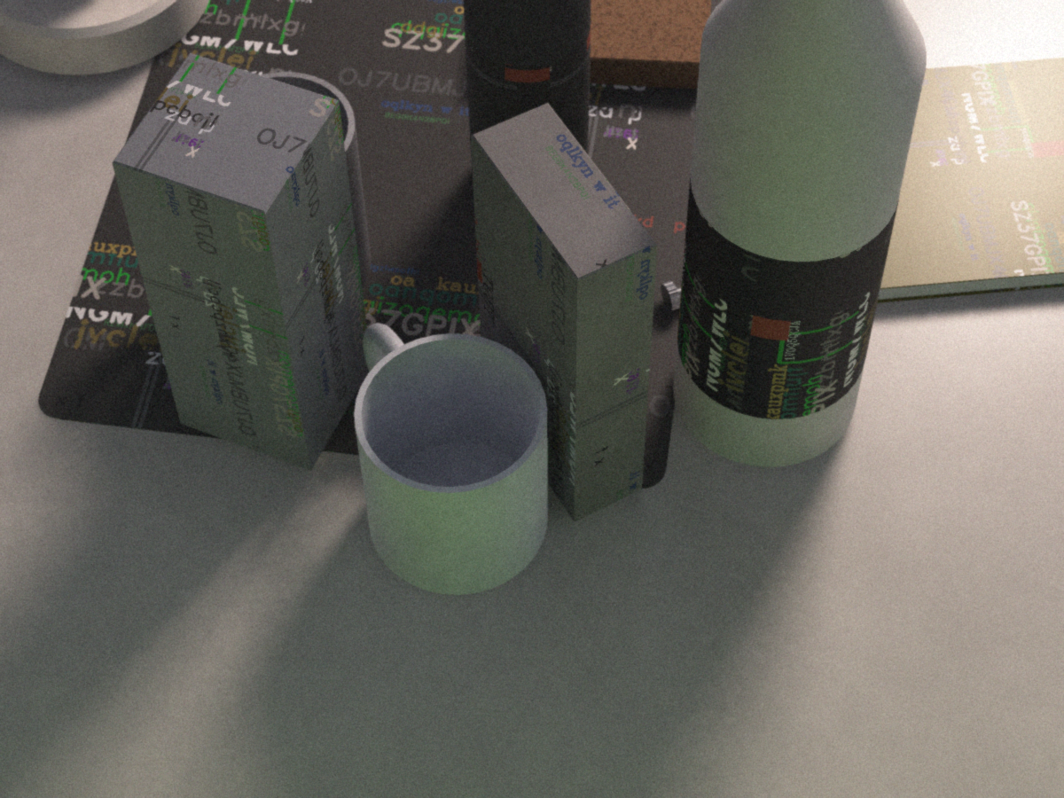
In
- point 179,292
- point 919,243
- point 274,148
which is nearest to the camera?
point 274,148

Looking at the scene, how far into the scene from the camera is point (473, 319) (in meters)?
1.035

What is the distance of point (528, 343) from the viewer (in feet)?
2.991

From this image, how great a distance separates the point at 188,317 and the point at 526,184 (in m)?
0.173

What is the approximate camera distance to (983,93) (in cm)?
110.2

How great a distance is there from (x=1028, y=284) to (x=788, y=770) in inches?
11.57

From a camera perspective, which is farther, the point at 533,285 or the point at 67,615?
the point at 67,615

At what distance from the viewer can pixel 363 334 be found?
992 millimetres

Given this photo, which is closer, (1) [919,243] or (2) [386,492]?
(2) [386,492]

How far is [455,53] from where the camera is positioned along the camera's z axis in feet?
3.733

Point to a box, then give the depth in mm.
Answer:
(567, 300), 838 mm

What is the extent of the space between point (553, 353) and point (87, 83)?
0.379 meters

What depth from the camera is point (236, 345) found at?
3.019 feet

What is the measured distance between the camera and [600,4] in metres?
1.129

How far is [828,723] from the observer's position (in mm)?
909

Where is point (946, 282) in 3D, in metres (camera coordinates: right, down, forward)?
(0.204, -0.057, 1.031)

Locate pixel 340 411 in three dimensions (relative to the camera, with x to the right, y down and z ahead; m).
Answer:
(-0.091, 0.006, 0.996)

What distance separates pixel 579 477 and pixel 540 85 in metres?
0.190
